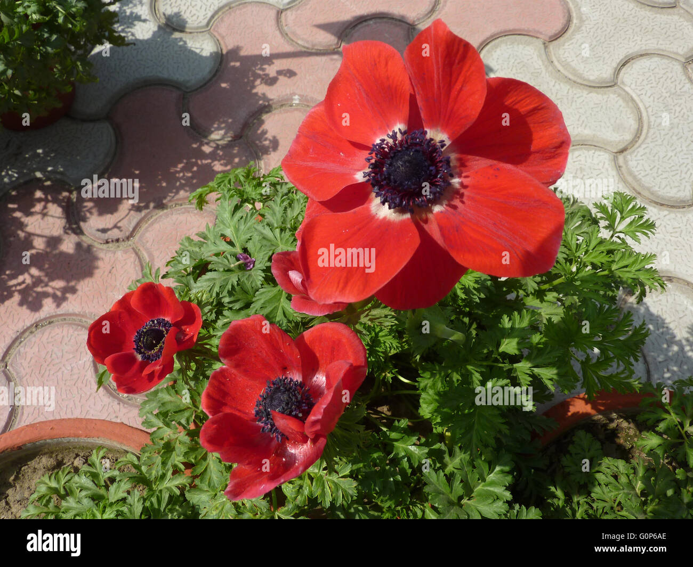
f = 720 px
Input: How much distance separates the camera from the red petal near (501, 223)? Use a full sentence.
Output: The camera is separated from the red petal near (501, 223) by 28.3 cm.
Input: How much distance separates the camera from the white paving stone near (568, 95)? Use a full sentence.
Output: The white paving stone near (568, 95) has a depth from the camera of 64.1 cm.
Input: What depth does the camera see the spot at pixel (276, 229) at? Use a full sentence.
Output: The camera depth at the spot at pixel (276, 229) is 40.0 cm.
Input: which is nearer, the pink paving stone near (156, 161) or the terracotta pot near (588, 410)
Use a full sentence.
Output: Of the two, the pink paving stone near (156, 161) and the terracotta pot near (588, 410), the one nearest the camera is the terracotta pot.
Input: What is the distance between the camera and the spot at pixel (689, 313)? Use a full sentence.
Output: From the lens, the spot at pixel (689, 313) is about 55.7 cm away.
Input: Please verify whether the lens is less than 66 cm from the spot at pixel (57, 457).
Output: Yep.
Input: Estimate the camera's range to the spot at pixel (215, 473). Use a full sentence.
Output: Measured from the camera, the spot at pixel (215, 473) is 38.2 cm away.
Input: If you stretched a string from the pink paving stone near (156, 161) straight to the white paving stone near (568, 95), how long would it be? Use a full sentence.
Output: The 3D distance between the pink paving stone near (156, 161) and the white paving stone near (568, 95) comes to 36.7 cm.
